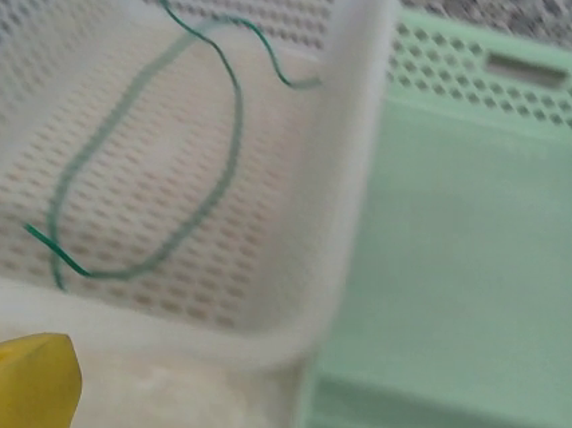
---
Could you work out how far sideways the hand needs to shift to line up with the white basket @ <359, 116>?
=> 1.0 cm to the right
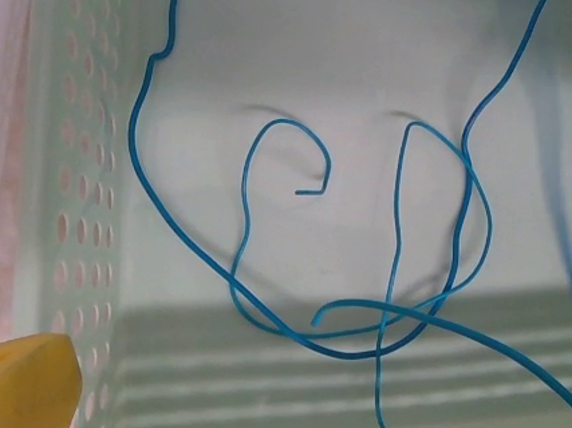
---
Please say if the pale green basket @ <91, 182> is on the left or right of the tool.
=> left
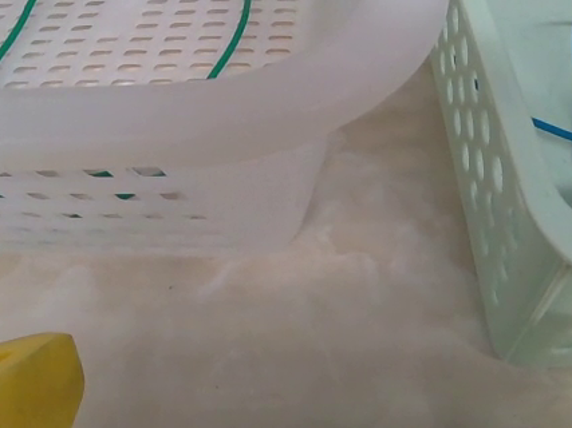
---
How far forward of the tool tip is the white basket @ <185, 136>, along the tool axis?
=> around 0.9 cm
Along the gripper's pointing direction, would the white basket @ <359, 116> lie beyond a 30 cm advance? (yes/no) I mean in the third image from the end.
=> no
